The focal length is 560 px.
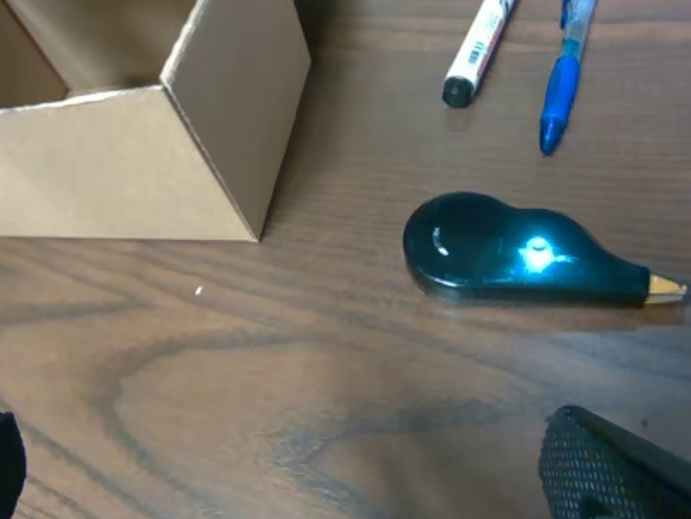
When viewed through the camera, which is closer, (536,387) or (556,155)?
(536,387)

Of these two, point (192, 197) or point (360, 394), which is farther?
point (192, 197)

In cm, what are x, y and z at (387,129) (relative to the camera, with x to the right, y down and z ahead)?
(2.1, -6.7, 29.0)

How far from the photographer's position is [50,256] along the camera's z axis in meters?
0.29

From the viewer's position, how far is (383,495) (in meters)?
0.20

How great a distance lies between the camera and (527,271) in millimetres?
212

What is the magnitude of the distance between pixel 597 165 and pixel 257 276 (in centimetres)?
15.6

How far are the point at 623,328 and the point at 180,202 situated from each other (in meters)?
0.18

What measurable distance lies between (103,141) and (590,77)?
22.9cm

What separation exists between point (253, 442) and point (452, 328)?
0.09m

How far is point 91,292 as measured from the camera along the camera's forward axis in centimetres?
27.2

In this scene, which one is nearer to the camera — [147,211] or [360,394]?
[360,394]

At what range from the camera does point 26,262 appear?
29.4 centimetres

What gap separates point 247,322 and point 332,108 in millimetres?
134

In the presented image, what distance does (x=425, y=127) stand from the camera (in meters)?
0.28

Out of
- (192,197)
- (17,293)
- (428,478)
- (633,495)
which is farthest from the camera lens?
(17,293)

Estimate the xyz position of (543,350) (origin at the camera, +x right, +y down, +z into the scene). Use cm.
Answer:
(7.1, 3.3, 21.2)

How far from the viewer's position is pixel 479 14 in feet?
0.99

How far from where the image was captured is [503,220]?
8.80 inches

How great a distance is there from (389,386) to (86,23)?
0.31m

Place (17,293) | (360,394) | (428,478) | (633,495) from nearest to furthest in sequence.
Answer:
(633,495)
(428,478)
(360,394)
(17,293)

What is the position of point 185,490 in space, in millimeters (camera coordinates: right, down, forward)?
(-61, 88, 208)

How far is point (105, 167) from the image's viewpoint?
234mm
